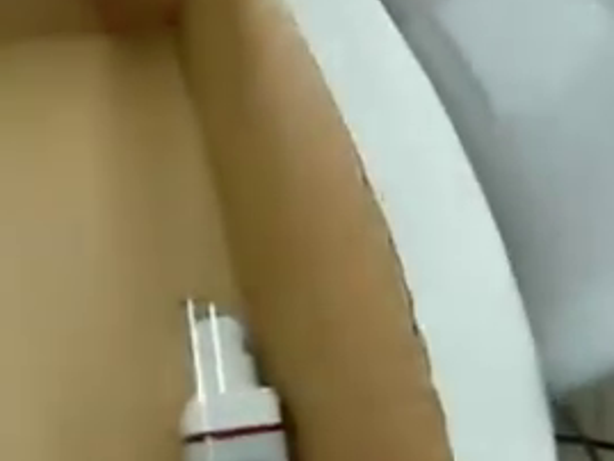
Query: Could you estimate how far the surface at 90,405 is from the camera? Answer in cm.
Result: About 13.1 centimeters from the camera.
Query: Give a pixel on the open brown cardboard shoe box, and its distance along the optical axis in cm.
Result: 311,179, 11.6 centimeters
